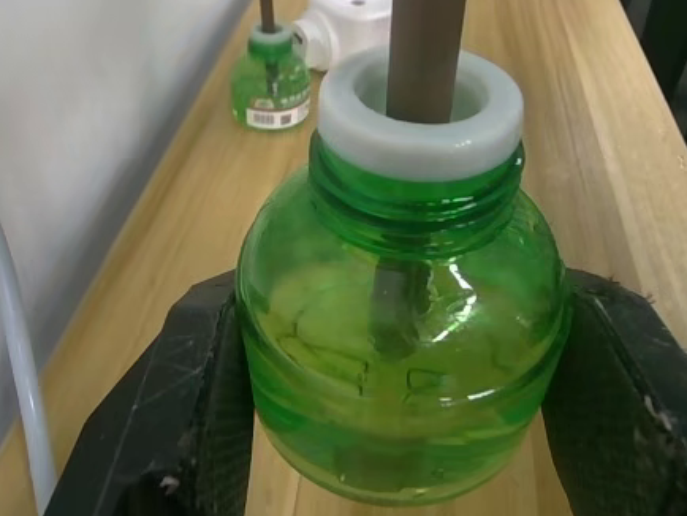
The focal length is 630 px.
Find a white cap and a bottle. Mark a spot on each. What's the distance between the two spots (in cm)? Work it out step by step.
White cap: at (463, 147), depth ≈ 6.1 cm
Bottle: at (402, 306), depth ≈ 7.0 cm
Gap across the image ≈ 1.7 cm
Depth gap = 7.0 - 6.1 = 0.9 cm
Straight-line distance = √(gap across the image² + depth gap²) = √(1.7² + 0.9²) = 1.9 cm
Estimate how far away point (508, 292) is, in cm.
7.3
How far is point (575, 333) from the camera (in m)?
0.078
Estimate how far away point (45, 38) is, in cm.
24.3
